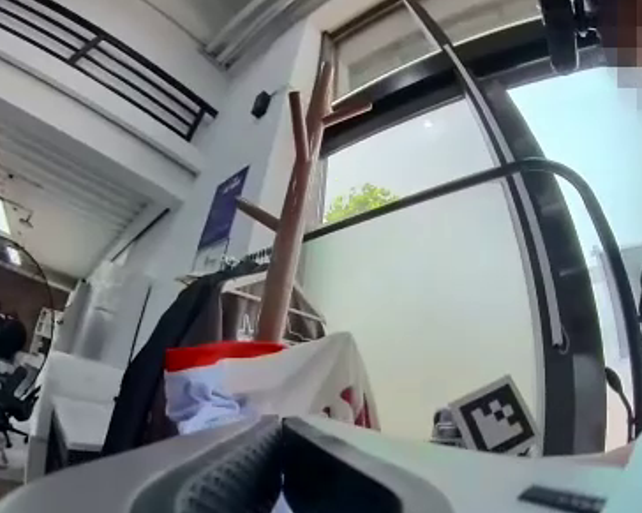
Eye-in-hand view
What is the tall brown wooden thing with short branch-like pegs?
A wooden coat stand

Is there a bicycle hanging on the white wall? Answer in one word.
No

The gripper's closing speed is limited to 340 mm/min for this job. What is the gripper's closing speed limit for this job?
The gripper's closing speed is limited to 340 mm/min.

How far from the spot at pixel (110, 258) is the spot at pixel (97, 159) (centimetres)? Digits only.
227.5

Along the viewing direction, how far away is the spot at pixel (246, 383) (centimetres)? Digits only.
20.3

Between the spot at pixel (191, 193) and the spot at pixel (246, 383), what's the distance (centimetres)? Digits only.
203.2

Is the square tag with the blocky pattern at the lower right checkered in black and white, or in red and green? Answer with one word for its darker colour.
Black

